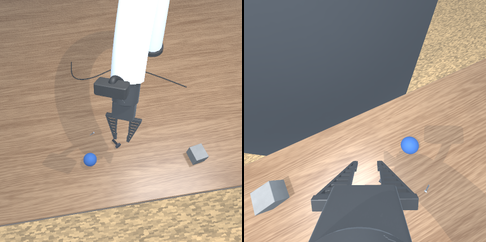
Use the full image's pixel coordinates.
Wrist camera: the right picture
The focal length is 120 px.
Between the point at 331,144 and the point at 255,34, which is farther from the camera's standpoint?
the point at 255,34

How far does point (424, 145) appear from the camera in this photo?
0.28 metres

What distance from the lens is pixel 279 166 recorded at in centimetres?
30.3

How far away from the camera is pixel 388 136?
0.30 meters

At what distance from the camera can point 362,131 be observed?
0.31 m

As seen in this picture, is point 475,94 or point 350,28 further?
point 350,28

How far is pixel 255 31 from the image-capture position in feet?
1.18

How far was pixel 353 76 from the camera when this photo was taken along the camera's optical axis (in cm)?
64.4

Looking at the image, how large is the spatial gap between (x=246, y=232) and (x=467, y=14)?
114.30 inches

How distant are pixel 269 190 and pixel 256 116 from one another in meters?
0.54

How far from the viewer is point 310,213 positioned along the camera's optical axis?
0.834ft

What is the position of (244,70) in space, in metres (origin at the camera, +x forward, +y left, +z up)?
(0.431, 0.413, 0.175)

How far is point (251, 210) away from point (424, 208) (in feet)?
1.22

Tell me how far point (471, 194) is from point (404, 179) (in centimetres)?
13.6

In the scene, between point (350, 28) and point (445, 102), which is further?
point (350, 28)

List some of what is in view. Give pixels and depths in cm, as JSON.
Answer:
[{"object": "bolt", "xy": [426, 189], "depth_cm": 24.0}, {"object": "block", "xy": [269, 196], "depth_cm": 23.9}, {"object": "ball", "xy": [410, 145], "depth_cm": 24.5}]

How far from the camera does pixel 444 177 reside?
247mm

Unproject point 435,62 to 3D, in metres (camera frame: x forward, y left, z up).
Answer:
(1.361, -0.862, 0.709)
